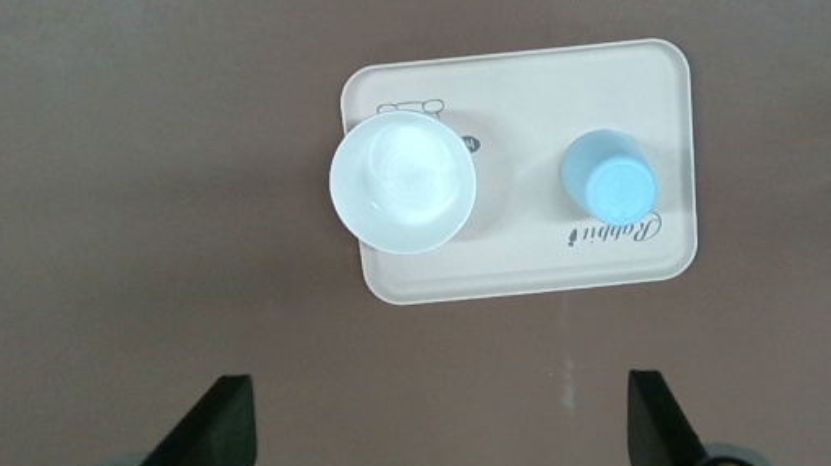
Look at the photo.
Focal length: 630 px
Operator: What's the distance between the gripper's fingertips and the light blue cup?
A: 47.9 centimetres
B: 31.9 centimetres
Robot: B
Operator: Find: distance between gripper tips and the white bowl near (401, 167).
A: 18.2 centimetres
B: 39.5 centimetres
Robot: B
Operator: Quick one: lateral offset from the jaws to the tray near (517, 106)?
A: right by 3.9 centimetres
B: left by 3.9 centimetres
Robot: A
